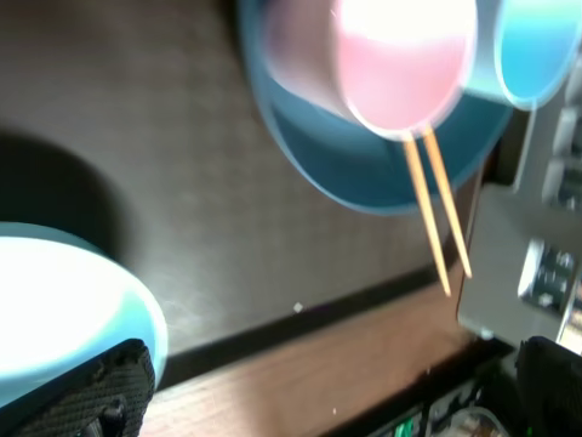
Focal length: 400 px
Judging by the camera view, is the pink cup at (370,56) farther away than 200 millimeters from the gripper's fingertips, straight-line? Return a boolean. False
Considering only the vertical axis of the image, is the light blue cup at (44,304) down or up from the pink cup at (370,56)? down
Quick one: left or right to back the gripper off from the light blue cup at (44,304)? right
